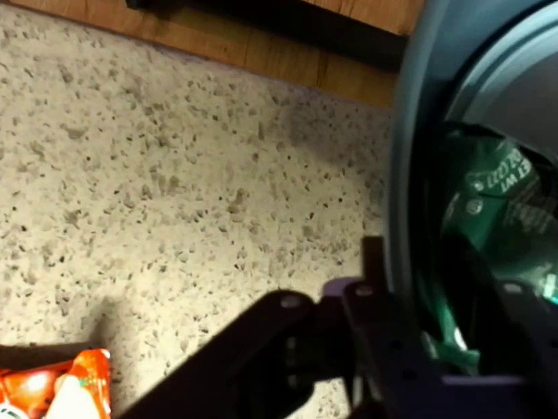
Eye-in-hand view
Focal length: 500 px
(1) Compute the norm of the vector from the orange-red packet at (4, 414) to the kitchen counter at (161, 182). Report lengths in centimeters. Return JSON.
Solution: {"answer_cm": 11.5}
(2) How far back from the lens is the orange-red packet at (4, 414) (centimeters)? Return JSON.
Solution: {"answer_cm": 21.3}
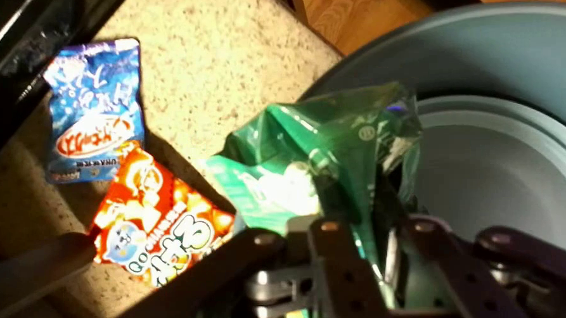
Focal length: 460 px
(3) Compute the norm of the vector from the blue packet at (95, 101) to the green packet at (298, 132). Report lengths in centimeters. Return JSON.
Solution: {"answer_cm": 27.1}
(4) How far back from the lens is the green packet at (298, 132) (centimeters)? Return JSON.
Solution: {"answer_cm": 16.7}
